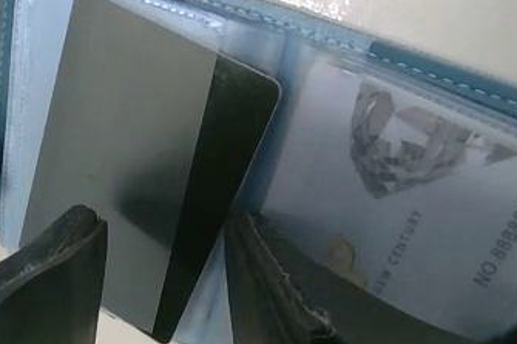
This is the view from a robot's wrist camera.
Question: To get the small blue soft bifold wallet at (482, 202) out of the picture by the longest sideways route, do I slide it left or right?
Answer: left

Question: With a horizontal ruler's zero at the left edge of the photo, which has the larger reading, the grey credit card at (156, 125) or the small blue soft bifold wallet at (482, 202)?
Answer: the small blue soft bifold wallet

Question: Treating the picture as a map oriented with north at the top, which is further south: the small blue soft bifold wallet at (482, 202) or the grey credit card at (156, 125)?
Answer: the small blue soft bifold wallet

